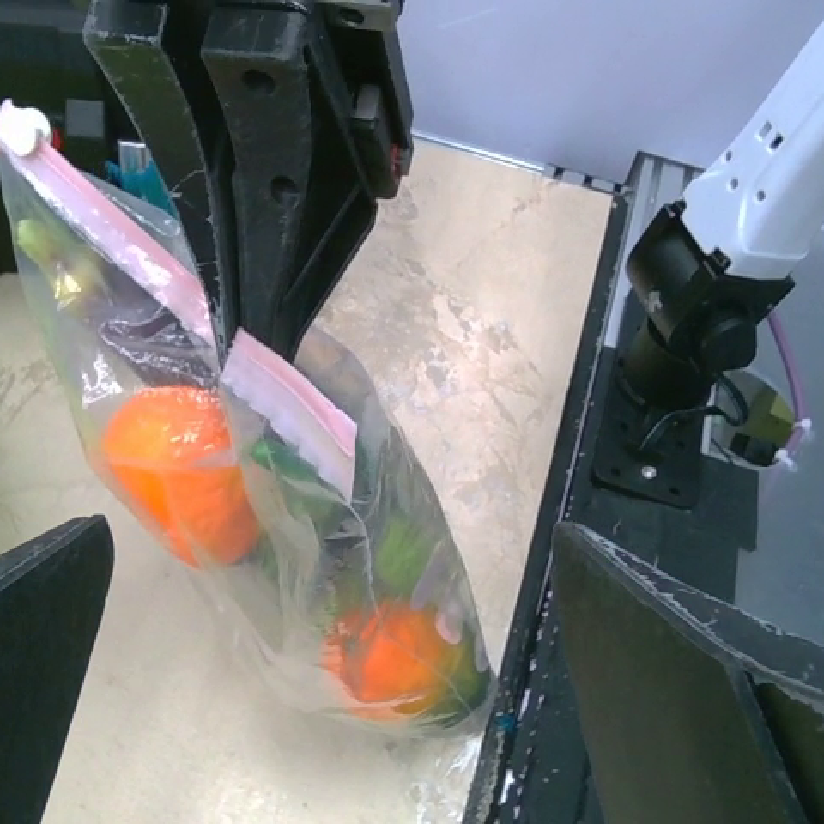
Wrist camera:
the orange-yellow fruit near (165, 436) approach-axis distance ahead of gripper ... 98 millimeters
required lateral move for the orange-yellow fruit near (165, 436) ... left
